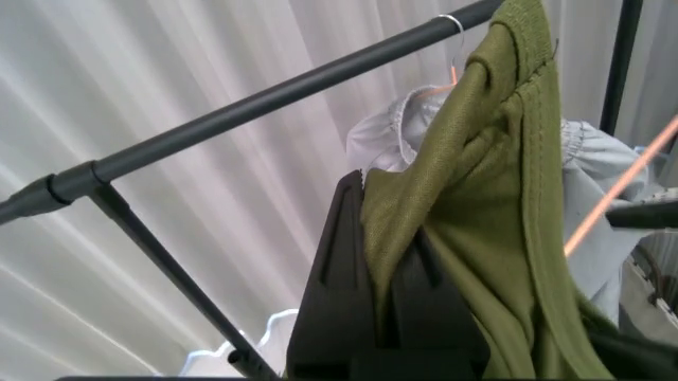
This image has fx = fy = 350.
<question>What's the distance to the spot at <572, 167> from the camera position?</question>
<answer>It's roughly 40.0 centimeters from the lens.</answer>
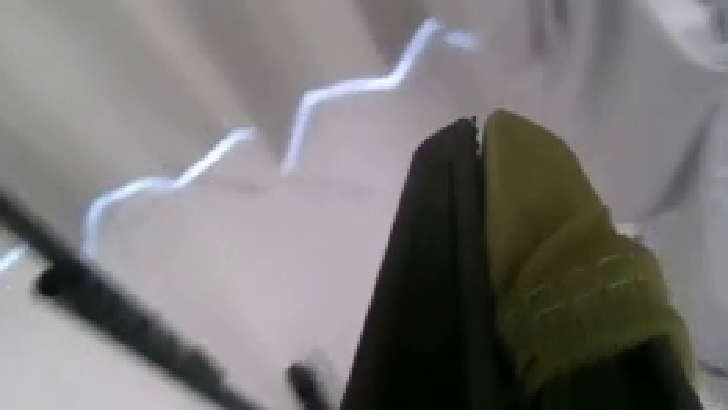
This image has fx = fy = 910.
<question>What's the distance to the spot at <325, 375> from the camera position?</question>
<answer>It's roughly 136.7 centimeters from the lens.</answer>
